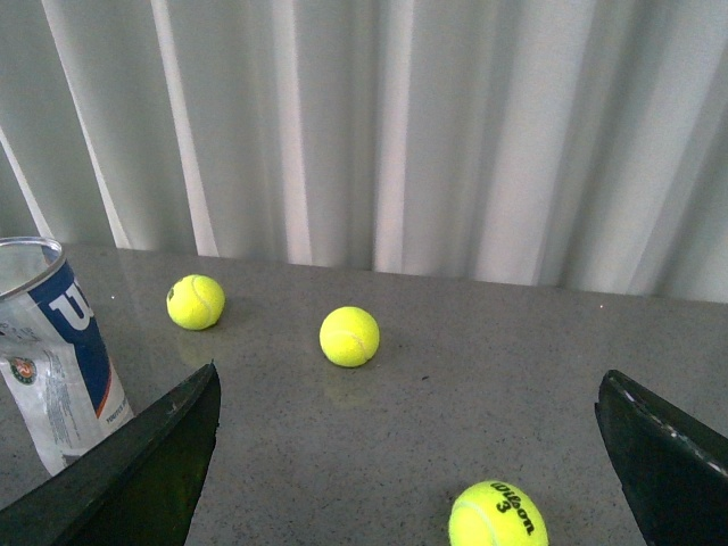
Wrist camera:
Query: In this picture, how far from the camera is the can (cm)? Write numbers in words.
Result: Thirty centimetres.
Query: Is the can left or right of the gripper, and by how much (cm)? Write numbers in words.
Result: Twenty-one centimetres left.
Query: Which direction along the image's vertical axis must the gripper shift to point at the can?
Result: Down.
